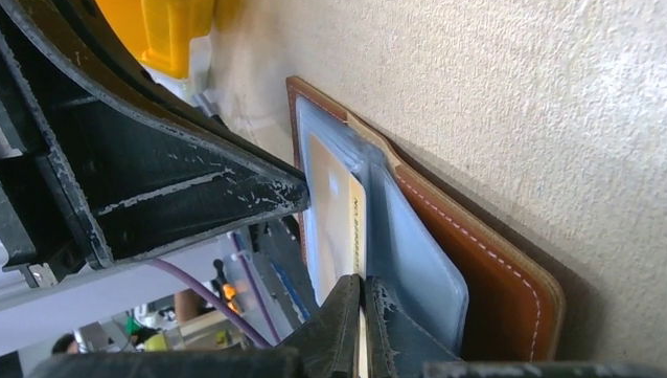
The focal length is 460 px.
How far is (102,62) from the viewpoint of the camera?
0.587 feet

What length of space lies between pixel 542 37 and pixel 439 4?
0.099 ft

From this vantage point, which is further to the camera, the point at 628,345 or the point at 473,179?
the point at 473,179

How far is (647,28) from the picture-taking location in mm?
60

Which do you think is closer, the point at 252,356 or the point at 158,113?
the point at 252,356

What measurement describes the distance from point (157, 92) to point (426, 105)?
0.388 ft

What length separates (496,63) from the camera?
8.9 centimetres

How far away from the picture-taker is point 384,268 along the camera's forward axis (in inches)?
5.68

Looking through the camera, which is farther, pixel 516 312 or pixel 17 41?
pixel 17 41

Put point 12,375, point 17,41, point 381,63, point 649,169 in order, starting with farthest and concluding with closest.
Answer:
point 12,375, point 17,41, point 381,63, point 649,169

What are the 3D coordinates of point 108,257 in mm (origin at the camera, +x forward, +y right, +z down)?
(181, -87, 26)

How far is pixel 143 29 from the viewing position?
1.067 ft

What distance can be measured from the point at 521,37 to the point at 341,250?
0.11 meters

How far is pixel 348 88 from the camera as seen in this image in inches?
6.17

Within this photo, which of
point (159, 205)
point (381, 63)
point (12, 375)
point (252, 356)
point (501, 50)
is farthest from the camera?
point (12, 375)

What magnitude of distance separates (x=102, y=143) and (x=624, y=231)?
0.17 metres

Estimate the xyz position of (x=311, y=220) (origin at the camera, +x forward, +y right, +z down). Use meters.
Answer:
(0.209, -0.010, 0.014)

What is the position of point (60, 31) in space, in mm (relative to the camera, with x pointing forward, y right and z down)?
(161, -91, -52)

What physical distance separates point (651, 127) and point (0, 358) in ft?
4.45

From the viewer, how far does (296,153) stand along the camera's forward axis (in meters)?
0.23

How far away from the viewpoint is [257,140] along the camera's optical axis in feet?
1.04

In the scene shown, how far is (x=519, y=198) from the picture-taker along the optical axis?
93 millimetres

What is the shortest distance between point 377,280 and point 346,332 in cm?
3.9
